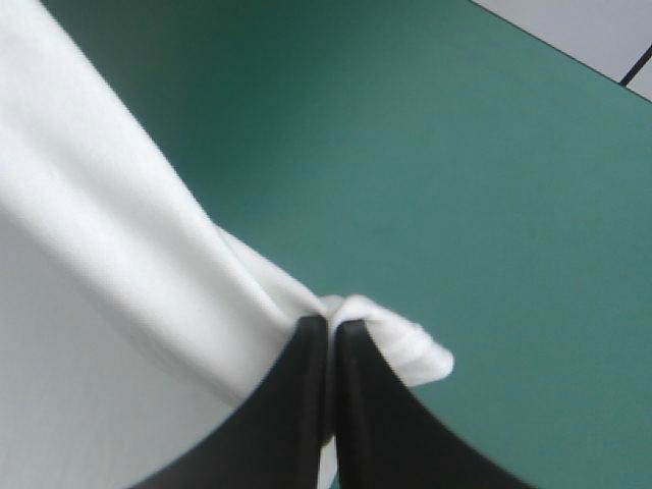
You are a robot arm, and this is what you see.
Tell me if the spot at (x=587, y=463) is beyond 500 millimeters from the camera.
No
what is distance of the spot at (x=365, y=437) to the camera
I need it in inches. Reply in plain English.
Looking through the camera, the spot at (x=365, y=437) is about 2.8 inches away.
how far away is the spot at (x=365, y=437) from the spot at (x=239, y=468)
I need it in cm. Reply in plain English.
The straight-line distance between the spot at (x=239, y=468) and the spot at (x=365, y=437) is 1.8 centimeters.
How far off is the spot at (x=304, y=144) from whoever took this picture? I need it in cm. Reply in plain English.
From the lens, the spot at (x=304, y=144) is about 40.5 centimeters away.
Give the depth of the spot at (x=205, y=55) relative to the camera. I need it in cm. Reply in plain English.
The camera is separated from the spot at (x=205, y=55) by 41.8 centimeters.
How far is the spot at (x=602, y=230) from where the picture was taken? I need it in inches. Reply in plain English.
In this image, the depth of the spot at (x=602, y=230) is roughly 16.5 inches.
